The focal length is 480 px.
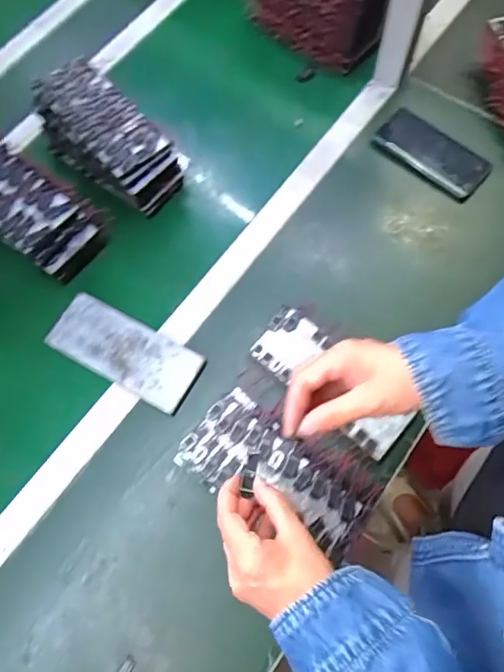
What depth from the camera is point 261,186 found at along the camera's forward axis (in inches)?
32.46

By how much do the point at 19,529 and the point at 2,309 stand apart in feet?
1.08

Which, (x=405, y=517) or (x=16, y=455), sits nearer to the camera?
(x=16, y=455)

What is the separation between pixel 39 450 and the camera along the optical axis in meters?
0.71

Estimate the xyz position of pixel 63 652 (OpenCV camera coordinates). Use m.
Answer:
(-0.199, 0.334, 0.506)

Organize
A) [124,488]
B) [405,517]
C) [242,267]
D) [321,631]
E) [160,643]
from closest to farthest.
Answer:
[321,631], [160,643], [124,488], [242,267], [405,517]

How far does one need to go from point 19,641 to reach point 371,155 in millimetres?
734

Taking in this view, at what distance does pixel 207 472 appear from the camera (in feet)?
1.69

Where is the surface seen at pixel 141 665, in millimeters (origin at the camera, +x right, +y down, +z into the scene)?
(-115, 344, 501)

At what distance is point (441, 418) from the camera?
36.0 cm

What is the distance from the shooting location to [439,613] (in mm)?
448

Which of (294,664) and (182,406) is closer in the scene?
(294,664)

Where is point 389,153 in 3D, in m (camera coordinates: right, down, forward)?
(0.197, -0.263, 0.689)

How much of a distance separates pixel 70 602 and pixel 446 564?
1.280ft

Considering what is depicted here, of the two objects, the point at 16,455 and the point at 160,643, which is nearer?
the point at 160,643

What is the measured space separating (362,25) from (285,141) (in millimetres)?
190

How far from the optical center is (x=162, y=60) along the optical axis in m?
0.73

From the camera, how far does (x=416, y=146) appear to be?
2.268 ft

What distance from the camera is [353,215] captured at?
67.7 cm

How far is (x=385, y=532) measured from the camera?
3.822 ft

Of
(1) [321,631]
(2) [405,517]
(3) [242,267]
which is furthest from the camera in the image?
(2) [405,517]

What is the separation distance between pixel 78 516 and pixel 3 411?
0.804 ft
